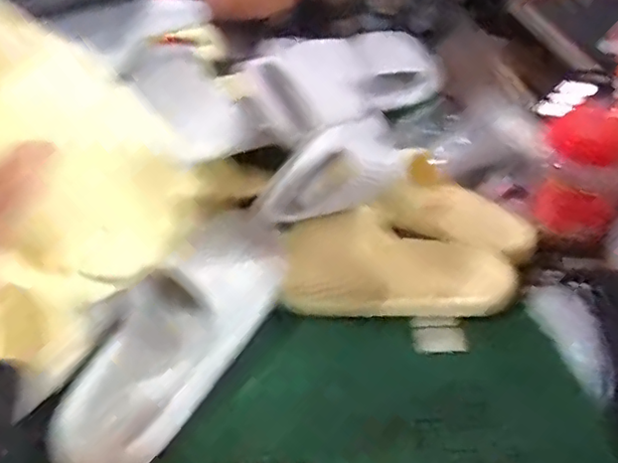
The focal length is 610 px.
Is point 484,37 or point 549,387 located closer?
point 549,387

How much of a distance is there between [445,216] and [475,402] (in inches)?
8.03

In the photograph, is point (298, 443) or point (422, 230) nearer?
point (298, 443)

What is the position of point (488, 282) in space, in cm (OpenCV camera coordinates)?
(17.2, 4.9, 58.6)

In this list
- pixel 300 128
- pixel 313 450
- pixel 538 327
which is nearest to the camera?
pixel 313 450

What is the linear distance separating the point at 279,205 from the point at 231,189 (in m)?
0.059

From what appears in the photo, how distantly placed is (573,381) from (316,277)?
24.0 centimetres

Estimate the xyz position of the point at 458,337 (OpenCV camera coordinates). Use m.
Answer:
(0.138, 0.098, 0.566)

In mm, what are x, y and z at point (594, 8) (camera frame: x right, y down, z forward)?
(635, -496, 1360)

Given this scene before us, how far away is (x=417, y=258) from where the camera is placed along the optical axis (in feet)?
1.949

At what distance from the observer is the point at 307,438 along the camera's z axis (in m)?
0.494

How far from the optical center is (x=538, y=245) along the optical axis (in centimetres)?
64.4

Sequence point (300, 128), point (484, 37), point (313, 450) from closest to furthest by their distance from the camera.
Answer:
point (313, 450) → point (300, 128) → point (484, 37)

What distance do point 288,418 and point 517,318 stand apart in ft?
0.745

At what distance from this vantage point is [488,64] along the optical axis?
4.128 ft

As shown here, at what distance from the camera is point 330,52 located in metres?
0.891

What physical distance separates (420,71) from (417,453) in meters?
0.600

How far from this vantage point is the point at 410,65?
3.011 feet

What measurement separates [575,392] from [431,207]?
233 mm

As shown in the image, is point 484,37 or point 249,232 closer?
point 249,232

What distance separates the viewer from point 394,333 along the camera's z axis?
0.576 m

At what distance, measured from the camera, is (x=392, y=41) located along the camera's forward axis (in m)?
0.959

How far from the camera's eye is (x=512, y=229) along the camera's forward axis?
650mm
